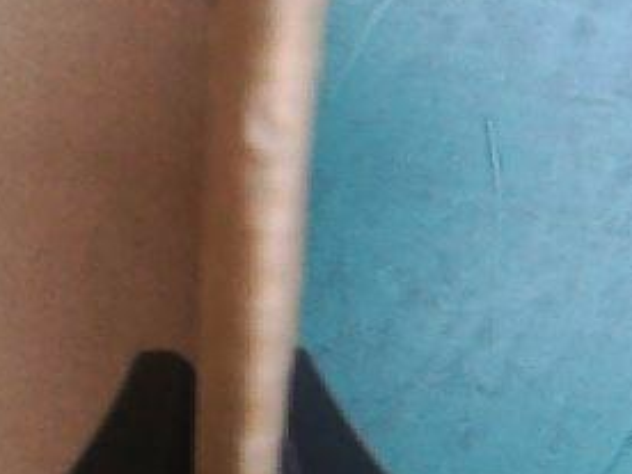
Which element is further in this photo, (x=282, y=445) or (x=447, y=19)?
(x=447, y=19)

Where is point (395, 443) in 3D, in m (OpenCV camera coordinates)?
(0.013, 0.034, 0.192)

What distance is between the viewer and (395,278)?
183 millimetres

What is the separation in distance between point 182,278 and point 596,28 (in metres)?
0.073

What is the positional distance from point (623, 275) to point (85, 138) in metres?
0.087

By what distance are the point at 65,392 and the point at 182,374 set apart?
0.077 meters

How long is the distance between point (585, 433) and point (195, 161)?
79 millimetres

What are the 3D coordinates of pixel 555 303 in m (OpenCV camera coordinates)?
(0.038, 0.010, 0.186)

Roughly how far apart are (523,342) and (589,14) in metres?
0.053

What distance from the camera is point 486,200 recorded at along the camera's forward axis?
18.0 centimetres

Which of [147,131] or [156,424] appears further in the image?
[147,131]

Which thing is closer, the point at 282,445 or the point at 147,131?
the point at 282,445

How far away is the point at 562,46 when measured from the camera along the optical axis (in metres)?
0.173

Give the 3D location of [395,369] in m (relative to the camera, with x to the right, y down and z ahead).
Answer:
(0.013, 0.021, 0.188)

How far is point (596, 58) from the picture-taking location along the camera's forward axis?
0.570ft

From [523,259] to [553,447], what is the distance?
0.109ft

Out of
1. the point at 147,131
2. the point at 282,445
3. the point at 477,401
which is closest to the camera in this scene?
the point at 282,445

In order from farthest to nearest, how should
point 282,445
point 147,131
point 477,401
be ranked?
point 477,401
point 147,131
point 282,445

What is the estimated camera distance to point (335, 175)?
0.581ft

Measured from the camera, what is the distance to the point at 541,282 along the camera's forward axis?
7.29 inches

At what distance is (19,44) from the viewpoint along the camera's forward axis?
0.543 feet

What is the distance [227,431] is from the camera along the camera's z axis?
9.5cm

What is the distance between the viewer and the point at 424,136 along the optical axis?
0.577 ft
